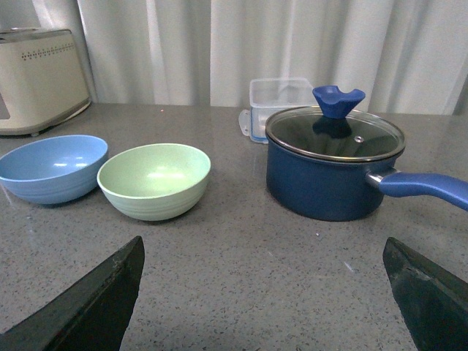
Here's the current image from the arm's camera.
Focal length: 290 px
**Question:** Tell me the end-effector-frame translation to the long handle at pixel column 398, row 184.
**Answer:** Go 149 millimeters right, 74 millimeters down and 163 millimeters forward.

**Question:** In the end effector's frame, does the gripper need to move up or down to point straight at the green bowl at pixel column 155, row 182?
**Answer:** To aim directly at the green bowl at pixel column 155, row 182, the end effector must shift, in its own frame, down.

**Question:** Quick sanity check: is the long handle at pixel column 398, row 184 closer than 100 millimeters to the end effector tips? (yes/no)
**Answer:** no

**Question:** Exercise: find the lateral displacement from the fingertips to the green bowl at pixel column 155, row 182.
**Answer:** Estimate: 119 millimeters left.

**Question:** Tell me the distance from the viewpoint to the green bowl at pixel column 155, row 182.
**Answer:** Somewhere near 406 millimeters.

